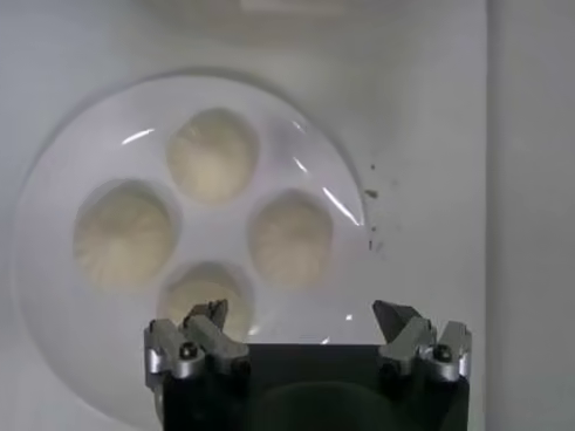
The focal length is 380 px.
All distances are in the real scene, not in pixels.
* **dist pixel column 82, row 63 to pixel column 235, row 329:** 28.4 cm
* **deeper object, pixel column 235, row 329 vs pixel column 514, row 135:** Pixel column 514, row 135
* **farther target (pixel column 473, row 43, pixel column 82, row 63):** Pixel column 473, row 43
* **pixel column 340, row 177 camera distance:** 38.6 cm
